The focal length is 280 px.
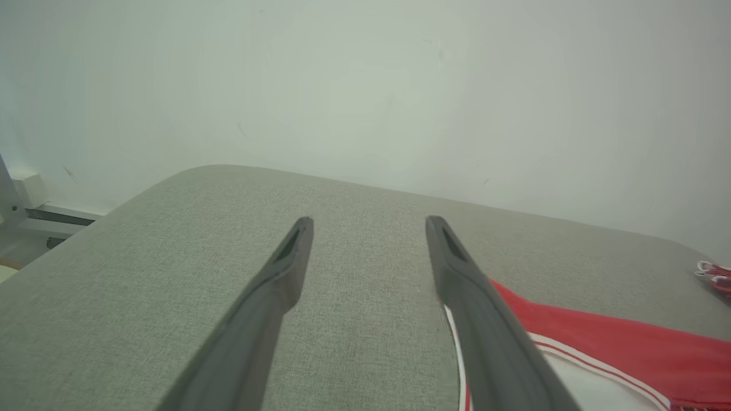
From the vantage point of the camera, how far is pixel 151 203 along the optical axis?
0.364 metres

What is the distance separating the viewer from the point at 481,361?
66 mm

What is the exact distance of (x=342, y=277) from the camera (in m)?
0.284

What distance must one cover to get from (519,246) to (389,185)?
358 millimetres

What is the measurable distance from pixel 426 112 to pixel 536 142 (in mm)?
267

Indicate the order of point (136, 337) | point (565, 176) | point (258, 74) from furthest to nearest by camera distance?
point (565, 176) → point (258, 74) → point (136, 337)

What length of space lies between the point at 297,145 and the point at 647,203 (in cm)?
91.1

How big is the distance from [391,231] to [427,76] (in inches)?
15.18

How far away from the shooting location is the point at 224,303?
24.1 centimetres

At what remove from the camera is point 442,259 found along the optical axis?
0.288ft

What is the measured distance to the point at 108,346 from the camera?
197mm

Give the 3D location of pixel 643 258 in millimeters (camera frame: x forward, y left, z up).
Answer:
(444, -460, -68)

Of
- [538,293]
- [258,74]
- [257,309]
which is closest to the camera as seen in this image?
[257,309]

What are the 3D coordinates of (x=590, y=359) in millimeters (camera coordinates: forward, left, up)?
(247, -205, -131)

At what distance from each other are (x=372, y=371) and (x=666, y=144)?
872mm

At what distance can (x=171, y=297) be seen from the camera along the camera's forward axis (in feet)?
0.785

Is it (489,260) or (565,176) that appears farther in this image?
(565,176)

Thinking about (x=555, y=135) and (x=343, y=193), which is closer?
(x=343, y=193)

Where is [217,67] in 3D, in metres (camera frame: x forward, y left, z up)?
(0.564, 0.313, 0.315)

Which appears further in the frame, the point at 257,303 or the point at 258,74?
the point at 258,74

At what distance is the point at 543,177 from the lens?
67.4 cm

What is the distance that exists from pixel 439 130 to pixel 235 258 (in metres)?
0.512

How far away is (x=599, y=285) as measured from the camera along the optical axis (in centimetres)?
34.2
